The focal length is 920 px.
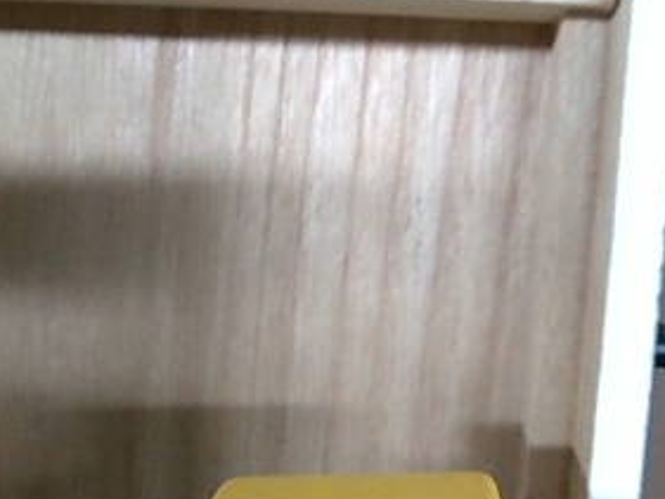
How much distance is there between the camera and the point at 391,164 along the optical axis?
215mm

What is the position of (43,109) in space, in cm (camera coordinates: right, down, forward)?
(-7.0, -3.4, 23.0)

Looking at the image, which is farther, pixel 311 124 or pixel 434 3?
pixel 311 124

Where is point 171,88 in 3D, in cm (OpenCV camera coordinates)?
(-3.8, -3.8, 22.2)

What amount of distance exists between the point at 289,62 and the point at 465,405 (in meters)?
0.092

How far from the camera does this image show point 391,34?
0.211 m

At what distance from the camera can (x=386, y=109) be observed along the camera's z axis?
213mm

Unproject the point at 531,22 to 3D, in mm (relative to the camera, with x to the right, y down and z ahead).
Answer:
(43, -49, 197)

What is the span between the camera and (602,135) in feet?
0.562

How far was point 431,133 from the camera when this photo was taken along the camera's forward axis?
0.696 feet

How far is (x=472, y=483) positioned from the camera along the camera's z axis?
0.158m

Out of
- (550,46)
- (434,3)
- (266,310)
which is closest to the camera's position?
(434,3)

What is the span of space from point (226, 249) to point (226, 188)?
0.59 inches

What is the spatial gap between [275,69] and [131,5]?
36mm

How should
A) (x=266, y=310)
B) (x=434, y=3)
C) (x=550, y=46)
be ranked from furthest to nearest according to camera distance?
(x=266, y=310), (x=550, y=46), (x=434, y=3)

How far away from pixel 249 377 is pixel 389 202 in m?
0.057

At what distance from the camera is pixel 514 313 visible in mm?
214

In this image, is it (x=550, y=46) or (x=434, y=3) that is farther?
(x=550, y=46)

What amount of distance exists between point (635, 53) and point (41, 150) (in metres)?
0.148

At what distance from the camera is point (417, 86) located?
21.1 centimetres

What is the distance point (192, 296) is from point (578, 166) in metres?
0.101

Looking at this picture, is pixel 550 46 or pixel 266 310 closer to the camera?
pixel 550 46

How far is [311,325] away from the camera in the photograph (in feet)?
0.739
